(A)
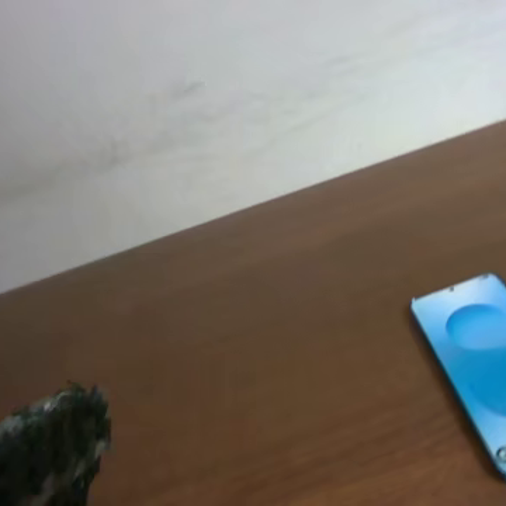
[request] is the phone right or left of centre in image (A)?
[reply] right
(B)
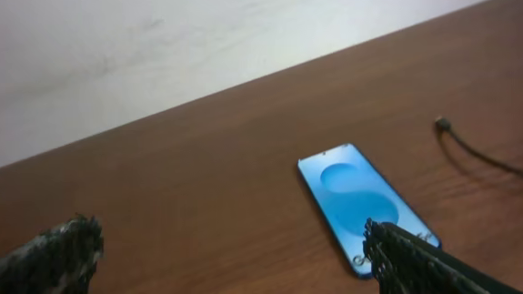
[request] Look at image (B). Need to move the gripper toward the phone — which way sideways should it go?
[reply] right
